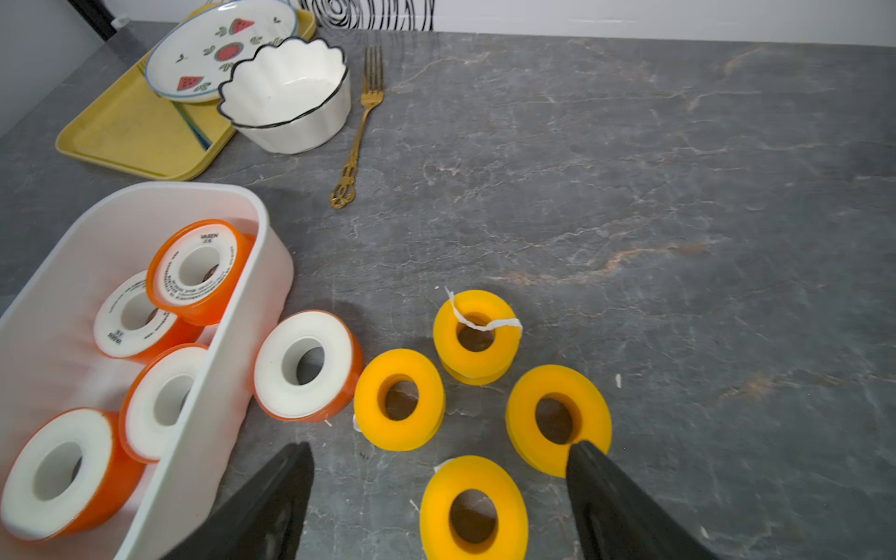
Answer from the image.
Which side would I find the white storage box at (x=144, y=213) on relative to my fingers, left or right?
left
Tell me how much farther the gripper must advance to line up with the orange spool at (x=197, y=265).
~0.15 metres
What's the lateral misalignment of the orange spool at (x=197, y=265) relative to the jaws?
left 0.18 metres
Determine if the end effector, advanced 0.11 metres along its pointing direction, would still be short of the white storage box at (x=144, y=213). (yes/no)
yes
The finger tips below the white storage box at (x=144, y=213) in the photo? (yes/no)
yes
